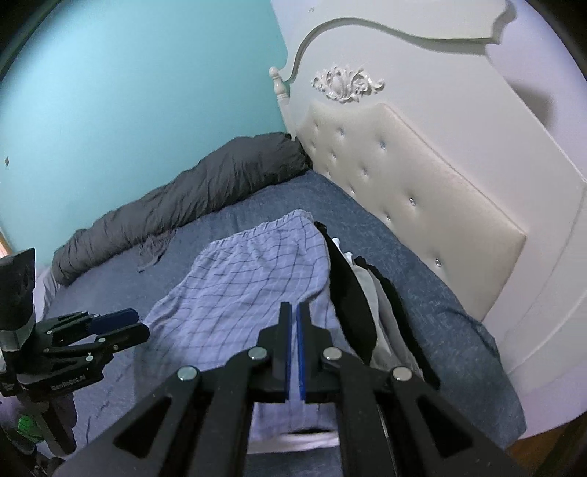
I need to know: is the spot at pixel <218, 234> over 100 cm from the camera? No.
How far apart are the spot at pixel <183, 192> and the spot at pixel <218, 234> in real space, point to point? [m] 0.312 m.
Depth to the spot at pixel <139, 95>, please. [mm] 764 mm.
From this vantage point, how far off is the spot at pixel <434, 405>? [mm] 48 mm.
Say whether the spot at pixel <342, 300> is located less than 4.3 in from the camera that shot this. No.
